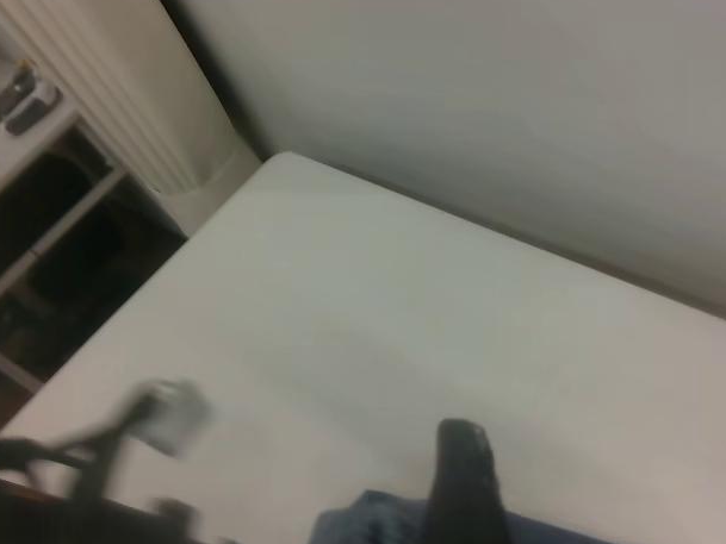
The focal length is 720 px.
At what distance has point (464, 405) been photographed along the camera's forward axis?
603mm

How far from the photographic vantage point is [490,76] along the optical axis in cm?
60.1

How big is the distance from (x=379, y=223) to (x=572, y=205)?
21.0 cm

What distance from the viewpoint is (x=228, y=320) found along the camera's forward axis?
783 mm

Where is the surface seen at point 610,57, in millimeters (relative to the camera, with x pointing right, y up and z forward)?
(167, 145, 493)

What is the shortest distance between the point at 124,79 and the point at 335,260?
1.167ft

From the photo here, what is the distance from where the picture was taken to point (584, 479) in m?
0.525

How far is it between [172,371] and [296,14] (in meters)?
0.393

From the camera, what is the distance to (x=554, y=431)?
55.7cm

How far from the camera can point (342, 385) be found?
2.187 ft

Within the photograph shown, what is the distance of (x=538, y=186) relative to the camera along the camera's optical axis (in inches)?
26.85

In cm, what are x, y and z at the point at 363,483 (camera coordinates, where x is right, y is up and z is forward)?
(0.0, -17.4, 59.4)

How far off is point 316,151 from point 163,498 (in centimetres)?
51.9

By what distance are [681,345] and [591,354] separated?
0.216ft

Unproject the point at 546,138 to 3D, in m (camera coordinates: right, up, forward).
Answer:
(0.155, 0.113, 0.616)

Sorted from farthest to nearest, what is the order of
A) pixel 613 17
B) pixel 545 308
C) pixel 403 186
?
pixel 403 186
pixel 545 308
pixel 613 17

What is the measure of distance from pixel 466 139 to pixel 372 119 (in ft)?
0.475

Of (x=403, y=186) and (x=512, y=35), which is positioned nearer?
(x=512, y=35)

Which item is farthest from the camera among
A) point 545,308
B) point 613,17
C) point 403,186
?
point 403,186

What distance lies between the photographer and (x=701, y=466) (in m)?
0.499

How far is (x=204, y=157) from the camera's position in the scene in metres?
1.048

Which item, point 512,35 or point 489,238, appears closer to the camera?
point 512,35
